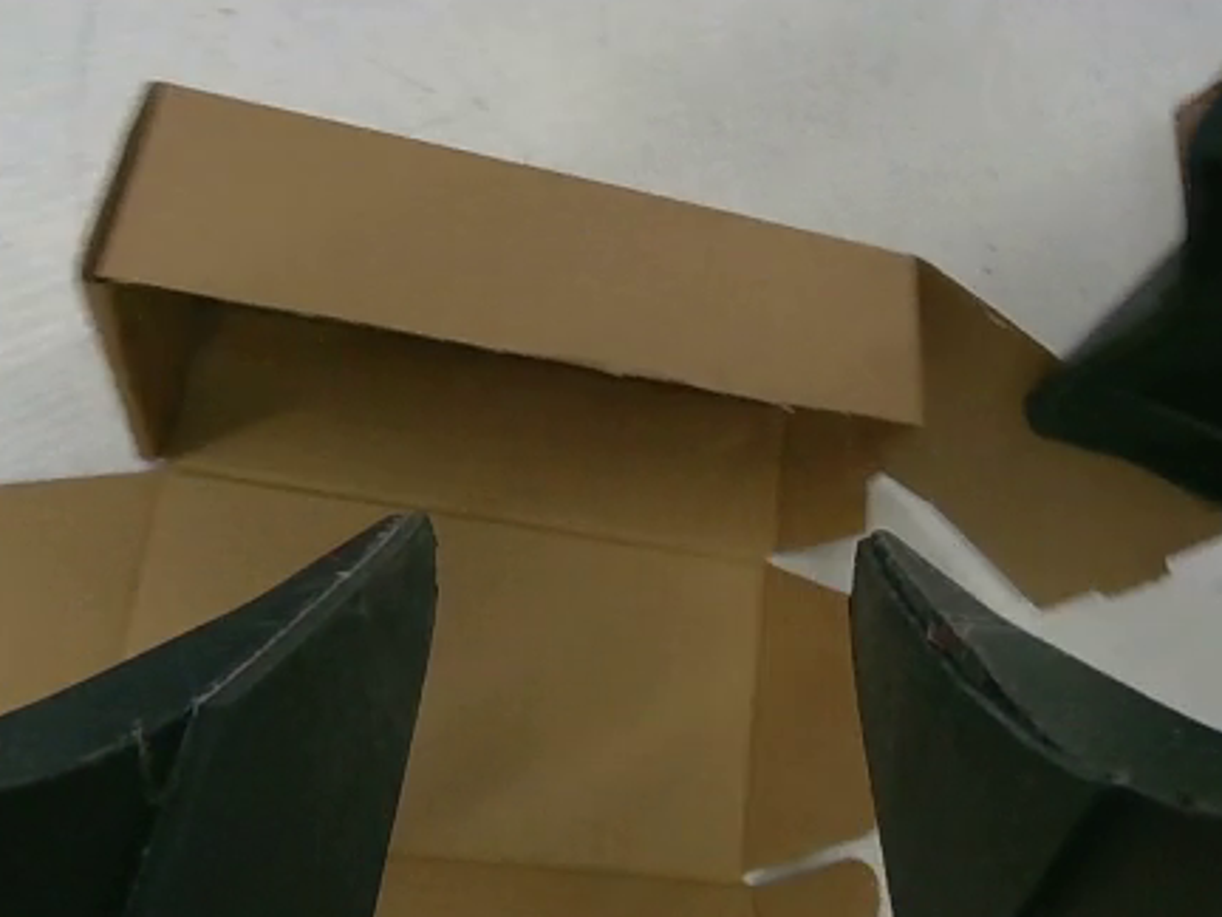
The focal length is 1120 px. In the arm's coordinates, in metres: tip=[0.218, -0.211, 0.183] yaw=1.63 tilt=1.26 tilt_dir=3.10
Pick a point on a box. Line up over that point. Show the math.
Box: pixel (620, 649)
Spot straight below the gripper: (482, 692)
Offset right in the image ≈ 0.038 m
Offset up in the image ≈ 0.014 m
Image right, in the arm's axes = (cos(yaw), sin(yaw)) = (cos(1.63), sin(1.63)) = (-0.059, 0.998)
Image up, in the arm's axes = (-sin(yaw), cos(yaw)) = (-0.998, -0.059)
Move = offset right × image right + offset up × image up = 0.038 × (-0.059, 0.998) + 0.014 × (-0.998, -0.059) = (-0.016, 0.037) m
New position = tip + move = (0.218, -0.211) + (-0.016, 0.037) = (0.202, -0.174) m
Length of the move = √((-0.016)² + 0.037²) = 0.040 m
Already lined up (within 0.02 m)? 0.040 ≥ 0.02, so no
